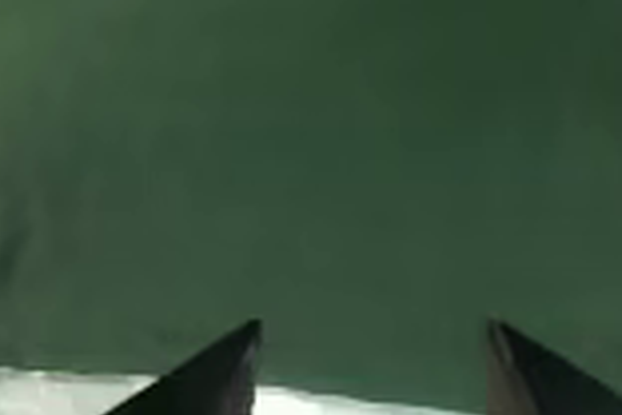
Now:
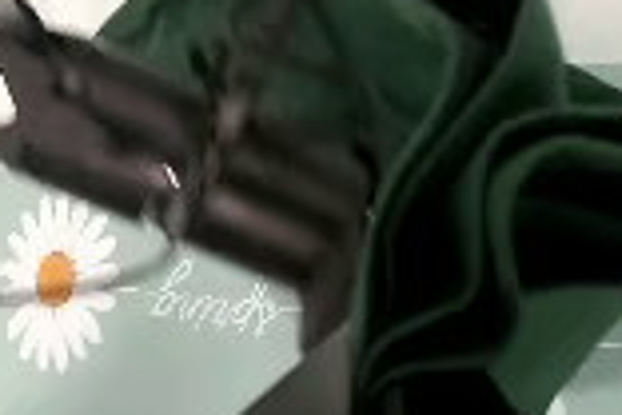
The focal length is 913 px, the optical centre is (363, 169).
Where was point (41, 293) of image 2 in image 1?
out of view
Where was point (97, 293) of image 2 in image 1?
out of view
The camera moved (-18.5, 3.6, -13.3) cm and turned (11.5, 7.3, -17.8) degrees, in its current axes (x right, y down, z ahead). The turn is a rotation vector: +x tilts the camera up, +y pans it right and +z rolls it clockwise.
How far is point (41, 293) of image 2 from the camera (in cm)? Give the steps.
Match in image 1: out of view, so can't triangulate
Depth ~ 64.1 cm
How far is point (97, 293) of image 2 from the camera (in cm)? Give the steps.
Match in image 1: out of view, so can't triangulate
Depth ~ 61.2 cm
